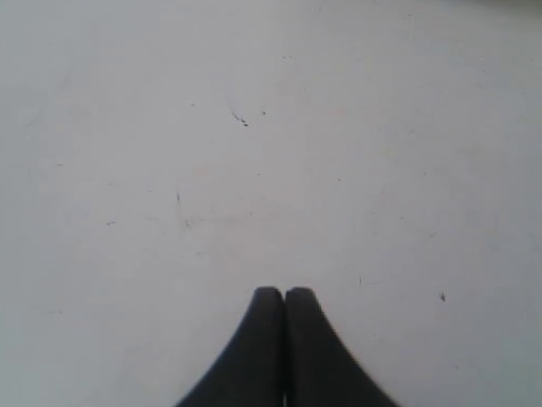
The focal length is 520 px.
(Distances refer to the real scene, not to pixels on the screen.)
**Any idea how far pixel (522, 265) is from pixel (96, 274)? No need to be exact.**
about 21 cm

**Say the depth of pixel (204, 87). No need to be exact.**
about 33 cm

**camera to pixel (243, 376) distance pls
No need to be exact.**
about 8 cm

